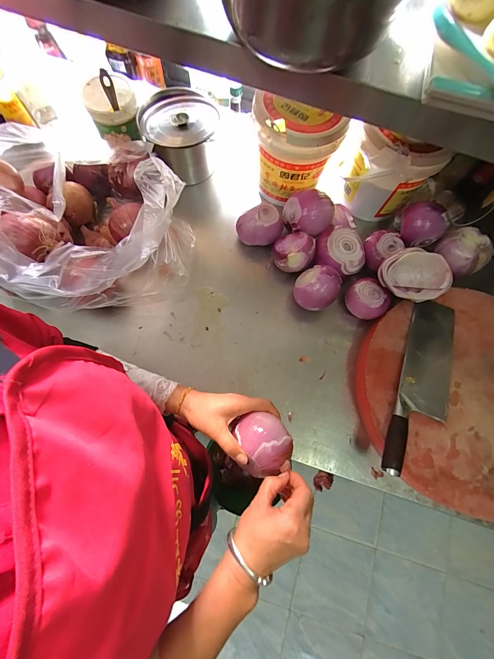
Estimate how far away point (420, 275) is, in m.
0.488
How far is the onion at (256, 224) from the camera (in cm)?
60.5
